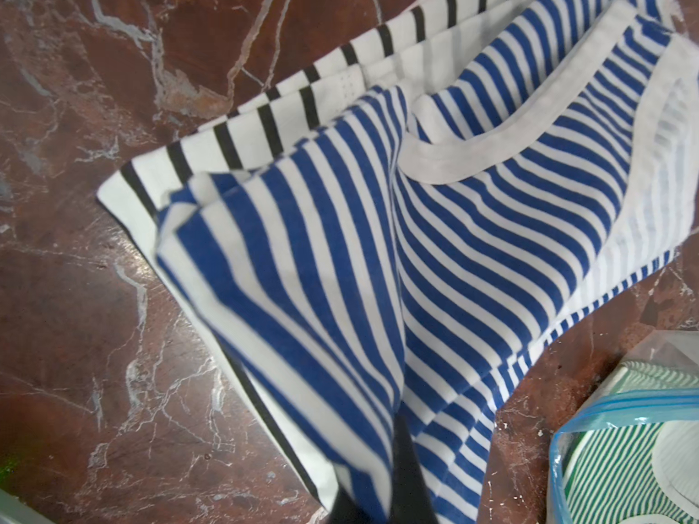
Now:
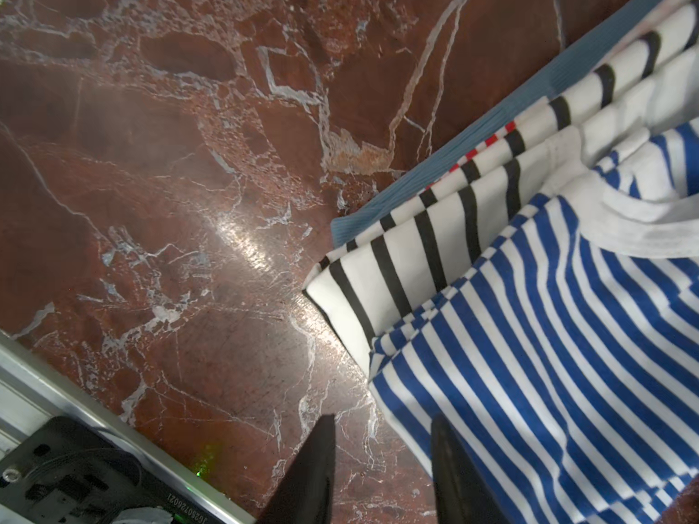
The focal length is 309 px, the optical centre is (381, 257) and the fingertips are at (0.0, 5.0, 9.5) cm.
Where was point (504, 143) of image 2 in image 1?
[302, 73]
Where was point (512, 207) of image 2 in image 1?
[313, 124]
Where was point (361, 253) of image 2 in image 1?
[155, 155]
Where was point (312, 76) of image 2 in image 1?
[145, 13]
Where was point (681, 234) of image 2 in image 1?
[464, 160]
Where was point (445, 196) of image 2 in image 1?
[247, 112]
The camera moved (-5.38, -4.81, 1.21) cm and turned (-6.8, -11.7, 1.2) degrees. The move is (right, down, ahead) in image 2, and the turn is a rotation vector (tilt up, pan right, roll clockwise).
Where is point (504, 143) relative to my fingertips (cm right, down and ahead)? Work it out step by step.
Same point in image 1: (302, 73)
Lens distortion: small
With the camera's turn undone = (302, 73) rotated by (6.8, 11.7, -1.2) degrees = (359, 28)
Disparity in x = 359 - 504 = -145 px
Pixels from centre = 359 - 381 = -22 px
Depth = (focal length · move right - pixels from centre · move ahead) / disparity = (309 · (-5.38) - (-22) · 1.21) / (-145) = (-1662.42 - (-26.62)) / (-145) = -1635.8 / (-145) = 11.3 cm
Right of the camera ≈ 4.5 cm
Down from the camera ≈ -3.9 cm
Offset = (right, down, depth) - fingertips = (4.5, -3.9, 11.3) - (0.0, 5.0, 9.5) = (4.5, -8.9, 1.8) cm
Is that point where the fingertips would close? no
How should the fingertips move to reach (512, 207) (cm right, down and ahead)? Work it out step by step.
Same point in image 1: (313, 124)
Lens distortion: small
With the camera's turn undone = (313, 124) rotated by (6.8, 11.7, -1.2) degrees = (372, 83)
Disparity in x = 372 - 512 = -140 px
Pixels from centre = 372 - 381 = -9 px
Depth = (focal length · move right - pixels from centre · move ahead) / disparity = (309 · (-5.38) - (-9) · 1.21) / (-140) = (-1662.42 - (-10.89)) / (-140) = -1651.53 / (-140) = 11.8 cm
Right of the camera = (x - centre x) · depth / focal length = (512 - 381) · 11.8 / 309 = 5.0 cm
Down from the camera = (y - centre y) · depth / focal length = (207 - 257) · 11.8 / 309 = -1.9 cm
Offset = (right, down, depth) - fingertips = (5.0, -1.9, 11.8) - (0.0, 5.0, 9.5) = (5.0, -6.9, 2.3) cm
Is that point where the fingertips would close? no
